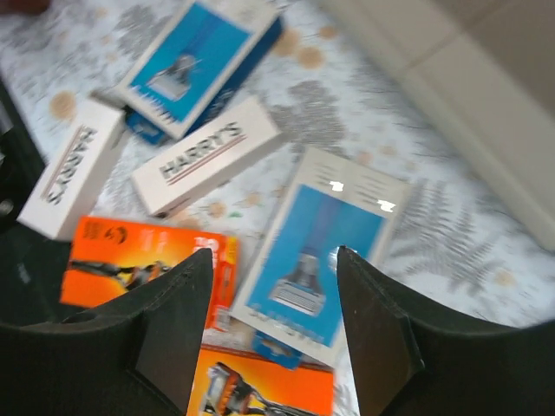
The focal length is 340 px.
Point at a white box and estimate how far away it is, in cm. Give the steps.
Position in the image: (66, 191)
Edge pixels: (43, 234), (112, 108)
Apparent size = √((112 - 43)² + (234 - 108)²) = 144 px
Physical size ≈ 16.3 cm
Depth = focal length · physical size / apparent size = 340 · 16.3 / 144 = 38.5 cm
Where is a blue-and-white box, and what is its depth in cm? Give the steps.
Position in the image: (184, 80)
Edge pixels: (160, 33), (233, 93)
Apparent size = √((233 - 160)² + (93 - 33)²) = 94 px
Physical size ≈ 11.3 cm
Depth = focal length · physical size / apparent size = 340 · 11.3 / 94 = 40.9 cm
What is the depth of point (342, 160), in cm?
34.5
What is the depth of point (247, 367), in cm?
32.9
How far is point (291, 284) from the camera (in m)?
0.32
